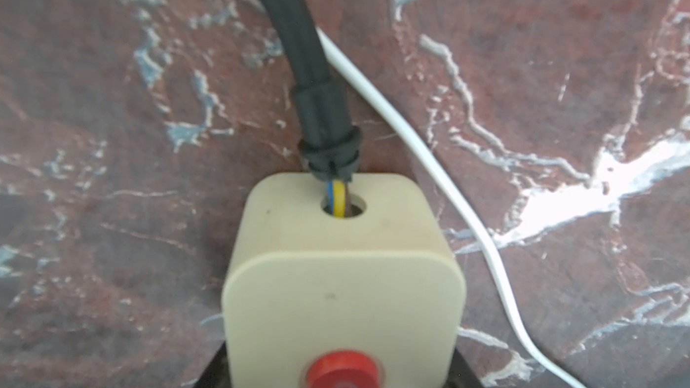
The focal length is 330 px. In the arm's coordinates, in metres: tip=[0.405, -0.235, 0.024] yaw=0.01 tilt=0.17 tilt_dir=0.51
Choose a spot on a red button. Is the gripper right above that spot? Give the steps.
Red button: pixel (341, 380)
Where the gripper would land: (335, 339)
Error right in the image ≈ -0.002 m
Error up in the image ≈ 0.018 m, ignoring height (the point only appears below the landing spot because of the viewpoint)
Image right, in the arm's axes = (cos(yaw), sin(yaw)) = (cos(0.01), sin(0.01)) = (1.000, 0.010)
Image up, in the arm's axes = (-sin(yaw), cos(yaw)) = (-0.010, 1.000)
Move = error right × image right + error up × image up = -0.002 × (1.000, 0.010) + 0.018 × (-0.010, 1.000) = (-0.002, 0.018) m
New position = tip + move = (0.405, -0.235) + (-0.002, 0.018) = (0.403, -0.217) m
Length of the move = √((-0.002)² + 0.018²) = 0.018 m
Lined up (within 0.02 m)? 0.018 < 0.02, so yes
